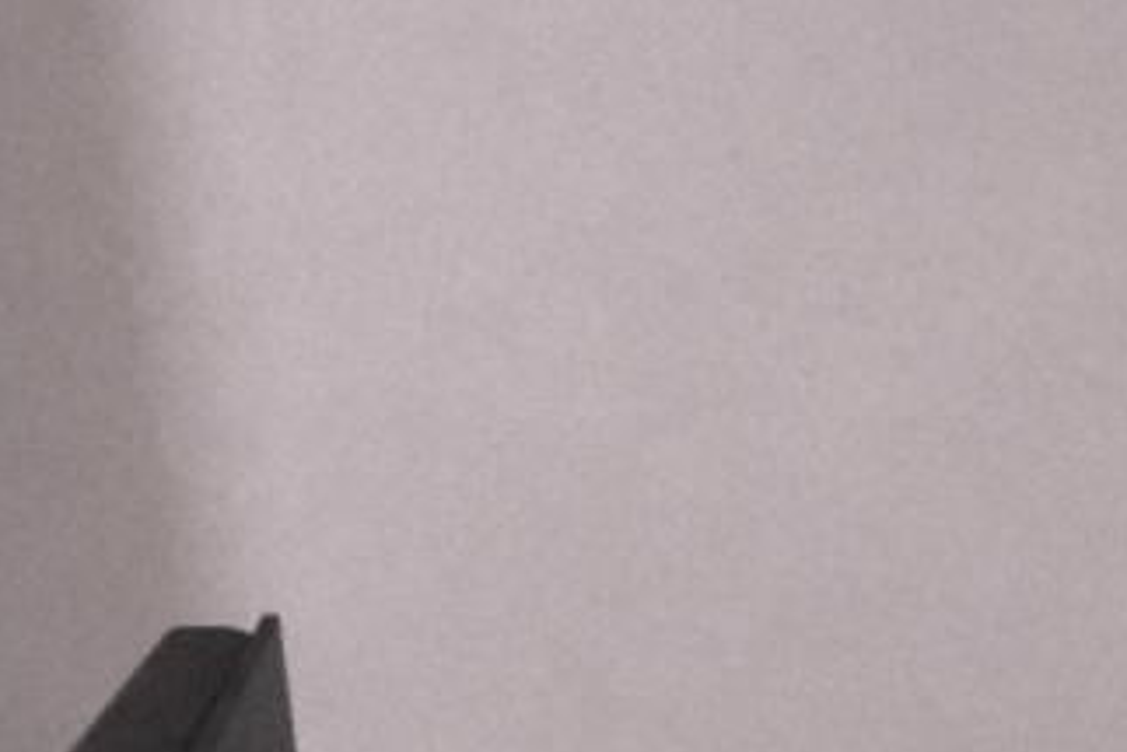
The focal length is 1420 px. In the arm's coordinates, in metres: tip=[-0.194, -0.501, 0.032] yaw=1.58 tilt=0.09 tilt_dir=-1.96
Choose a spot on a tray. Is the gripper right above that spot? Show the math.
Tray: at (712, 299)
Where the gripper would land: (826, 262)
Error right in the picture ≈ -0.017 m
Error up in the picture ≈ -0.006 m
Picture right, in the arm's axes = (cos(yaw), sin(yaw)) = (cos(1.58), sin(1.58)) = (-0.009, 1.000)
Picture up, in the arm's axes = (-sin(yaw), cos(yaw)) = (-1.000, -0.009)
Move = error right · picture right + error up · picture up = -0.017 · (-0.009, 1.000) + (-0.006) · (-1.000, -0.009) = (0.006, -0.017) m
Target = tip + move = (-0.194, -0.501) + (0.006, -0.017) = (-0.188, -0.518) m
Length of the move = √(0.006² + (-0.017)²) = 0.018 m
Lined up (within 0.02 m)? 0.018 < 0.02, so yes
